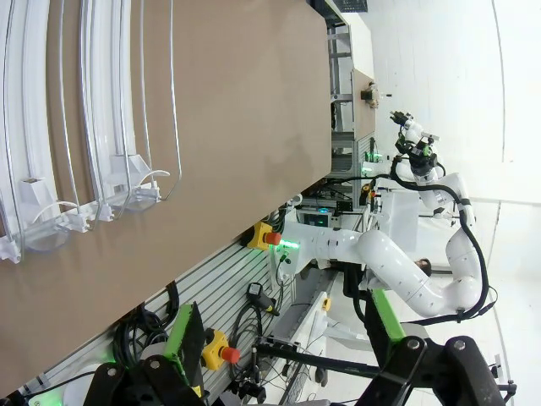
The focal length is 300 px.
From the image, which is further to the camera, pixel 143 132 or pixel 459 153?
pixel 459 153

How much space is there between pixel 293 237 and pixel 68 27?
906mm

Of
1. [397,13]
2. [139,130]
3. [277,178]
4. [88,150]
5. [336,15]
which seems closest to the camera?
[88,150]

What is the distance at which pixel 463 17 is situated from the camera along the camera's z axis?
325.8 cm

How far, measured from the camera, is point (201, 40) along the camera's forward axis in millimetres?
424

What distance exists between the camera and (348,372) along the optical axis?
2.104ft

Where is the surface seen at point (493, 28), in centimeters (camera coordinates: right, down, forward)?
(324.3, -285.0, 308.2)

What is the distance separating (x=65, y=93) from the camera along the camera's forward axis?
24.4cm

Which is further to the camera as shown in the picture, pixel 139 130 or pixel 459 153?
pixel 459 153

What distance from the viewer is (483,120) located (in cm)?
368.3

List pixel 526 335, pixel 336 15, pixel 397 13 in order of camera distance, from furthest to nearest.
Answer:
pixel 397 13 → pixel 526 335 → pixel 336 15

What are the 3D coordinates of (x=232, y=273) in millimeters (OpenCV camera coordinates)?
(-126, 155, 848)

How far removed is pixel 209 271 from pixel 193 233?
0.997 ft

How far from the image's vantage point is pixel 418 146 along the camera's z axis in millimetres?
921

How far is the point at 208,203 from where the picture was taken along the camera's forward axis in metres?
0.502

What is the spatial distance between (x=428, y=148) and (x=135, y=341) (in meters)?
0.991

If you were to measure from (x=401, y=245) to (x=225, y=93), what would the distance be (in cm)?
231.0

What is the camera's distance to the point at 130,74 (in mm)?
320

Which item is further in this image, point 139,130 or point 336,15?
point 336,15

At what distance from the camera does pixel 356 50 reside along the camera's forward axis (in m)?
2.335

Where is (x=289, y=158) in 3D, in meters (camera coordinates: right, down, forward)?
(0.034, -0.159, 0.797)

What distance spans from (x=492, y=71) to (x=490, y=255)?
285.0 cm

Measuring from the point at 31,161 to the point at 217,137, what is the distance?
1.059 feet
